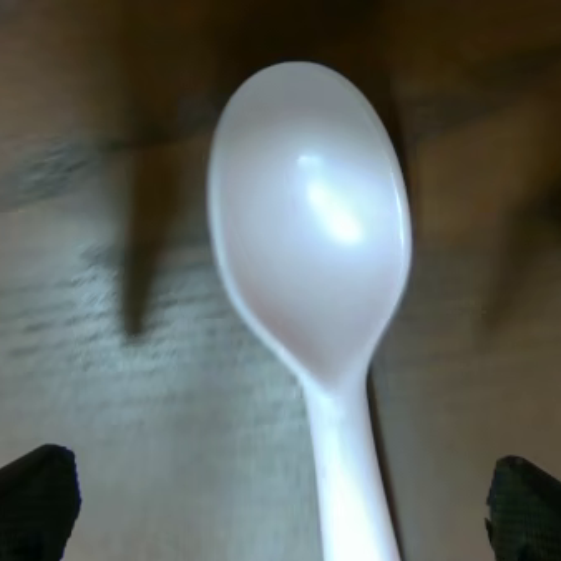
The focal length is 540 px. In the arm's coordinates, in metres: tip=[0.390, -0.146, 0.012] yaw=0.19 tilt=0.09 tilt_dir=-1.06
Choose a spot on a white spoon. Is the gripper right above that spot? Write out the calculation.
White spoon: at (307, 190)
Going straight down, the gripper lands at: (275, 400)
Gap right in the image ≈ 0.005 m
Gap up in the image ≈ 0.050 m
Image right, in the arm's axes = (cos(yaw), sin(yaw)) = (cos(0.19), sin(0.19)) = (0.982, 0.189)
Image up, in the arm's axes = (-sin(yaw), cos(yaw)) = (-0.189, 0.982)
Move = gap right · image right + gap up · image up = 0.005 · (0.982, 0.189) + 0.050 · (-0.189, 0.982) = (-0.005, 0.050) m
New position = tip + move = (0.390, -0.146) + (-0.005, 0.050) = (0.385, -0.096) m
Distance to move = √((-0.005)² + 0.050²) = 0.050 m
Lined up (within 0.02 m)? 0.050 ≥ 0.02, so no
